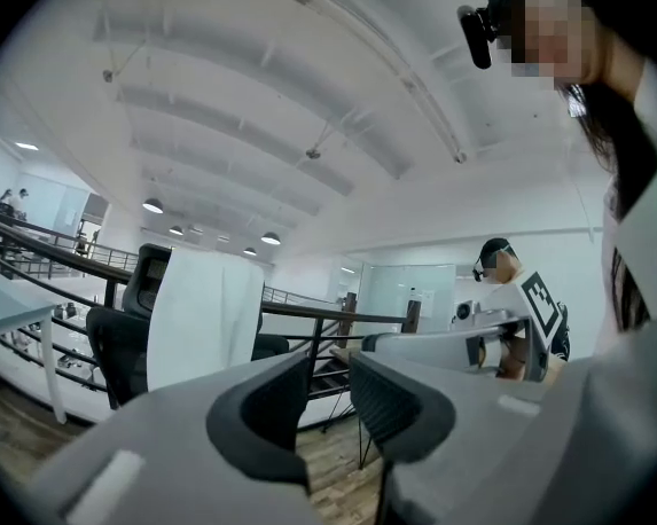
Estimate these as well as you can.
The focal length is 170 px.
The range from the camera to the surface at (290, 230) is six hundred fifty-two centimetres.
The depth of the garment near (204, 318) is twenty-three centimetres.
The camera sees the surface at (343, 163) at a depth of three hundred twenty-five centimetres.
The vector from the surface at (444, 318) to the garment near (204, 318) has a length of four hundred fifty-one centimetres.
